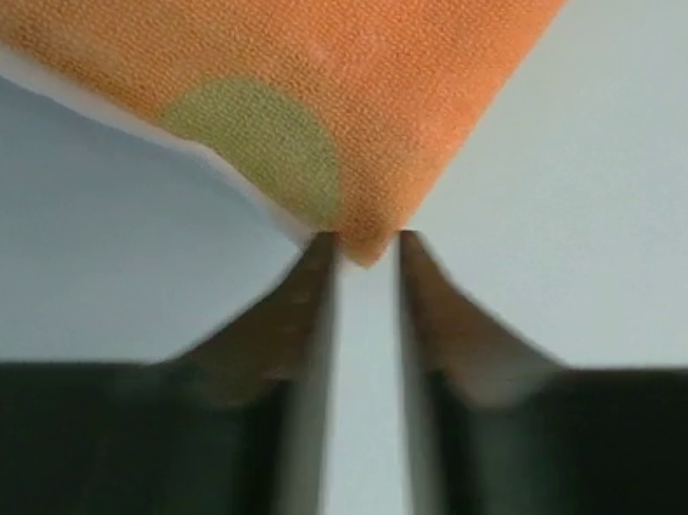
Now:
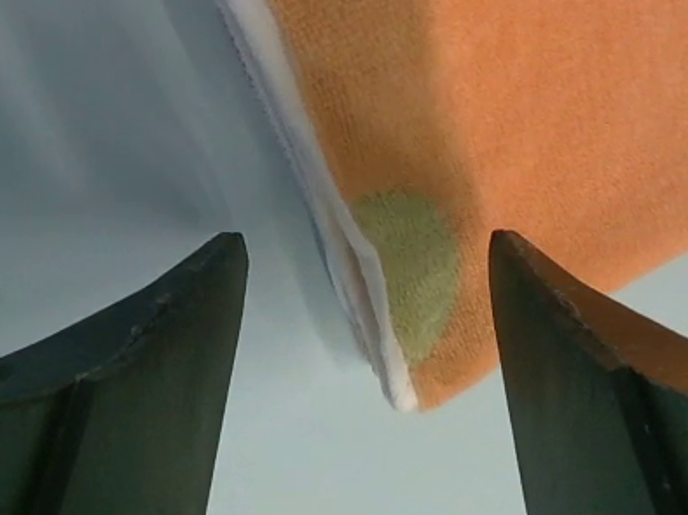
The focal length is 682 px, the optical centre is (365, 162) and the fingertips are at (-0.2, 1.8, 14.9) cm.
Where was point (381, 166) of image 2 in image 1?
[163, 75]
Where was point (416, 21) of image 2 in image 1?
out of view
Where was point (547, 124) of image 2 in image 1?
out of view
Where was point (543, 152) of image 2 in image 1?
out of view
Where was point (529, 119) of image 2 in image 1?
out of view
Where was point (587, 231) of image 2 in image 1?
[439, 14]
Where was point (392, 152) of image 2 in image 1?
[164, 56]
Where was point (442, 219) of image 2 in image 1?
[268, 84]
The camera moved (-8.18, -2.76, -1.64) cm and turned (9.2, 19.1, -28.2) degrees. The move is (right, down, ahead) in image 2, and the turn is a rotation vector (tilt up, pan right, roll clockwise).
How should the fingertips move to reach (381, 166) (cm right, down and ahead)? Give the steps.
Same point in image 1: (163, 75)
Lens distortion: small
Without the rotation = (163, 75) rotated by (-9.2, -19.1, 28.2) degrees = (-53, 19)
Disparity in x = -53 - 381 = -434 px
Pixels from centre = -53 - 365 = -418 px
Depth = (focal length · move right - pixels from centre · move ahead) / disparity = (682 · (-8.18) - (-418) · (-1.64)) / (-434) = (-5578.76 - 685.52) / (-434) = -6264.28 / (-434) = 14.4 cm
Right of the camera = (x - centre x) · depth / focal length = (381 - 365) · 14.4 / 682 = 0.3 cm
Down from the camera = (y - centre y) · depth / focal length = (166 - 162) · 14.4 / 682 = 0.1 cm
Offset = (right, down, depth) - fingertips = (0.3, 0.1, 14.4) - (-0.2, 1.8, 14.9) = (0.5, -1.7, -0.5) cm
Between the fingers? maybe
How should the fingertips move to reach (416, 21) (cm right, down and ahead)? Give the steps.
Same point in image 1: out of view, so can't triangulate
Depth ≈ 13.4 cm
Right of the camera = (x - centre x) · depth / focal length = (416 - 365) · 13.4 / 682 = 1.0 cm
Down from the camera = (y - centre y) · depth / focal length = (21 - 162) · 13.4 / 682 = -2.8 cm
Offset = (right, down, depth) - fingertips = (1.0, -2.8, 13.4) - (-0.2, 1.8, 14.9) = (1.2, -4.6, -1.5) cm
Between the fingers? no
